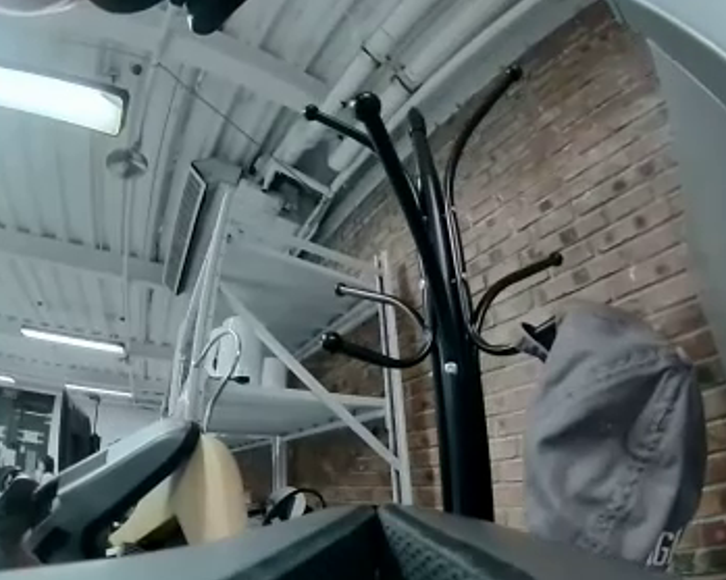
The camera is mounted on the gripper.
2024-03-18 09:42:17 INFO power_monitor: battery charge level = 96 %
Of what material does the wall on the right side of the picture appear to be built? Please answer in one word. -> Brick
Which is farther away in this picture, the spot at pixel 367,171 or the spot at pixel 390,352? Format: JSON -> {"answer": "spot at pixel 367,171"}
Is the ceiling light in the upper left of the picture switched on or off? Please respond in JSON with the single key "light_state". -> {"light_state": "on"}
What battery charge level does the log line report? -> 96 %
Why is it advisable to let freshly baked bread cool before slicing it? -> Cooling allows the crumb to set, so the bread slices cleanly and does not become gummy.
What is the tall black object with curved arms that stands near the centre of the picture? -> It is a coat stand.
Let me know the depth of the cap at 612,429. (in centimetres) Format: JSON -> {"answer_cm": 15}
